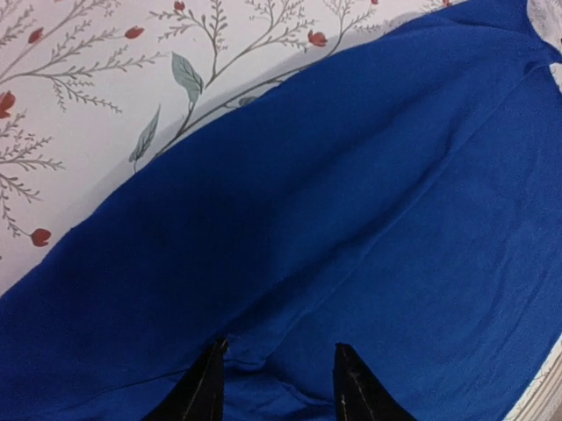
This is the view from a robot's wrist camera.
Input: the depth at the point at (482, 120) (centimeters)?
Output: 17.1 cm.
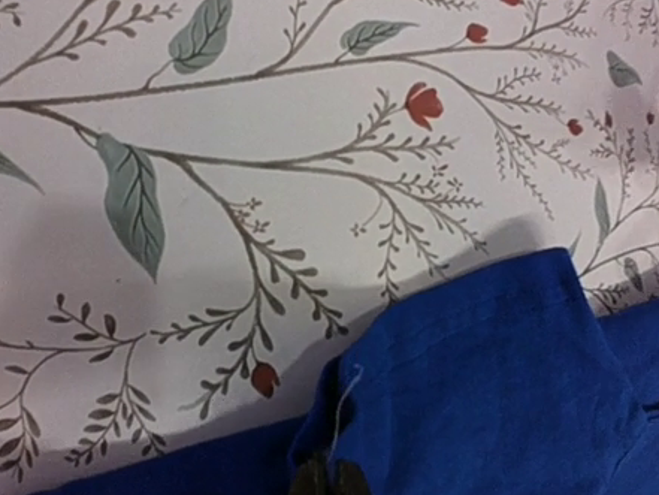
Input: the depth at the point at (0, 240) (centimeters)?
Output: 11.4 cm.
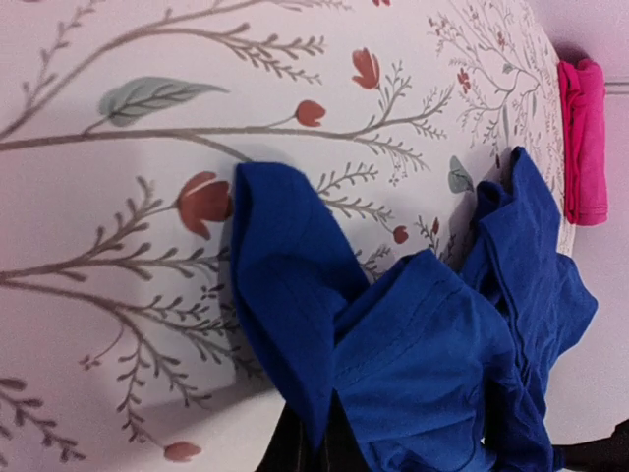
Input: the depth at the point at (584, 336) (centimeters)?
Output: 51.5 cm.
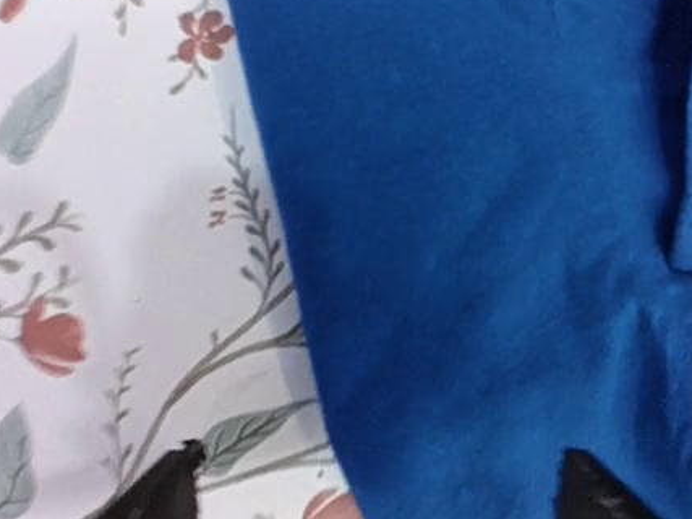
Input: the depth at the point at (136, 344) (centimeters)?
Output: 11.1 cm.
